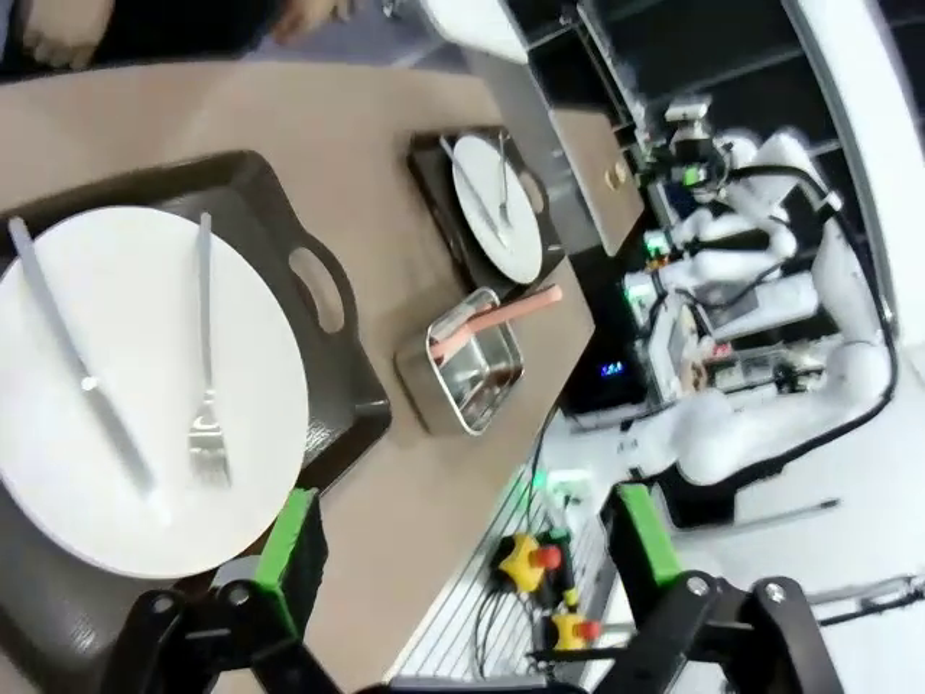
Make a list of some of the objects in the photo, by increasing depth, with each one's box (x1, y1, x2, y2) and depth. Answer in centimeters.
white plate: [0, 208, 308, 578], 30.8 cm
silver fork: [188, 213, 231, 484], 34.6 cm
dark brown tray: [3, 152, 392, 489], 48.4 cm
pink spatula: [429, 285, 562, 364], 54.3 cm
square metal container: [396, 288, 523, 435], 64.5 cm
dark brown tray: [408, 126, 565, 301], 71.1 cm
white plate: [452, 136, 542, 285], 85.0 cm

